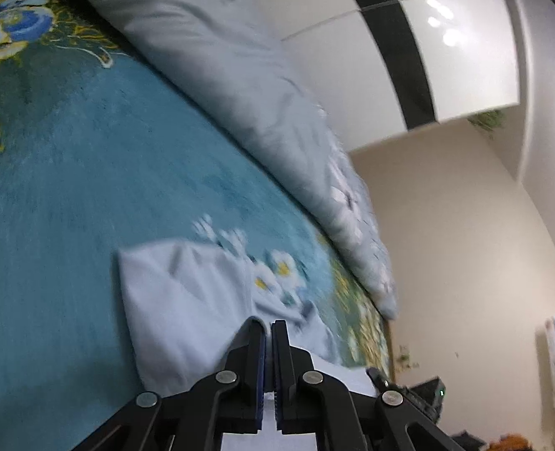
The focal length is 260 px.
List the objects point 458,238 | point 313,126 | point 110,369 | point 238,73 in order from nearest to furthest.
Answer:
point 110,369 → point 238,73 → point 313,126 → point 458,238

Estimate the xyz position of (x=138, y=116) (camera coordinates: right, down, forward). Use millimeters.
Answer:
(-138, -117, 217)

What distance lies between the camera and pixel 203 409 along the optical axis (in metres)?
0.055

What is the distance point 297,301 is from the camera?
0.385 m

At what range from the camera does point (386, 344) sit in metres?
1.011

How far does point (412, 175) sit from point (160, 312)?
320.1 centimetres

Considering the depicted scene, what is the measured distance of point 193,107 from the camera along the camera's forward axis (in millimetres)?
308

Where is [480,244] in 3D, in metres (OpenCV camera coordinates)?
(2.026, 0.102, 1.961)

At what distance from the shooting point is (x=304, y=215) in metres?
0.539

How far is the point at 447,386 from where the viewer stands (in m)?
1.511

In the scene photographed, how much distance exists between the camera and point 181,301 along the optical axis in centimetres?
17.5

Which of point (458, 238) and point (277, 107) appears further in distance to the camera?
point (458, 238)

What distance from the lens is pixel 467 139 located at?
255.2 centimetres

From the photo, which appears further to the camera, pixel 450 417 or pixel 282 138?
pixel 450 417

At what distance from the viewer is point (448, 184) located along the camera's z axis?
8.034 feet

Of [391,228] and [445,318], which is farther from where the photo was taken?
[391,228]

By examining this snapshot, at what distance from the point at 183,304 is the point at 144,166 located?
132 millimetres

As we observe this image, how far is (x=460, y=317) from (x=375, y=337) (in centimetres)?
165.1

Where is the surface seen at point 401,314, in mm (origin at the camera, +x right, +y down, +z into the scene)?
(1171, 790, 2092)

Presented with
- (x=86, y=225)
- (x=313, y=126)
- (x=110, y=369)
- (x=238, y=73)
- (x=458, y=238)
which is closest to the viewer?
(x=110, y=369)

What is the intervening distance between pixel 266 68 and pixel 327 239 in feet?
1.379

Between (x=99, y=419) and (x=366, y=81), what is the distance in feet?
6.155

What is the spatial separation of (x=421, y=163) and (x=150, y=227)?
3.296 m
